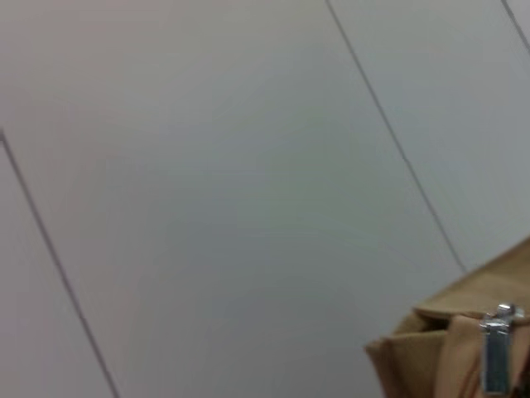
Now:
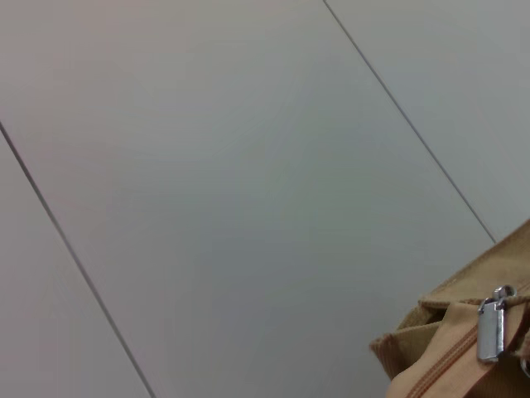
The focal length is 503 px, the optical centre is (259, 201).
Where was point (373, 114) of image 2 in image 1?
[360, 115]
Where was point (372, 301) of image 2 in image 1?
[335, 302]
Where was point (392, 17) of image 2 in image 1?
[391, 23]
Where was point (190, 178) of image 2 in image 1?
[171, 152]
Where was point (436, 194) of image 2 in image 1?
[410, 204]
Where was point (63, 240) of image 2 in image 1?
[27, 196]
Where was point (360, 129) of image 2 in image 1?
[346, 129]
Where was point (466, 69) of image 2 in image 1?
[453, 86]
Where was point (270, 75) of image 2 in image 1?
[265, 59]
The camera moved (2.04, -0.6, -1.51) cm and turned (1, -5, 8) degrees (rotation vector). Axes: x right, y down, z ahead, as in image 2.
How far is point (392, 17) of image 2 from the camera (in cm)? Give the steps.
In image 1: (391, 23)
Lens distortion: small
With the camera's turn undone = (391, 23) rotated by (-1, 5, -8) degrees = (412, 9)
Disparity in x = 412 − 392 = 20 px
Pixels from centre = 412 − 259 = 153 px
Depth = (focal length × move right − pixels from centre × move ahead) ÷ disparity = (503 × 2.04 − 153 × (-1.51)) ÷ 20 = (1026.12 − (-231.03)) ÷ 20 = 1257.15 ÷ 20 = 62.9 cm
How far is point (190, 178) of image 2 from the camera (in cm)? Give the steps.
In image 1: (171, 152)
Lens distortion: small
With the camera's turn undone = (171, 152) rotated by (-1, 5, -8) degrees = (210, 171)
Disparity in x = 210 − 190 = 20 px
Pixels from centre = 210 − 259 = -49 px
Depth = (focal length × move right − pixels from centre × move ahead) ÷ disparity = (503 × 2.04 − (-49) × (-1.51)) ÷ 20 = (1026.12 − 73.99) ÷ 20 = 952.13 ÷ 20 = 47.6 cm
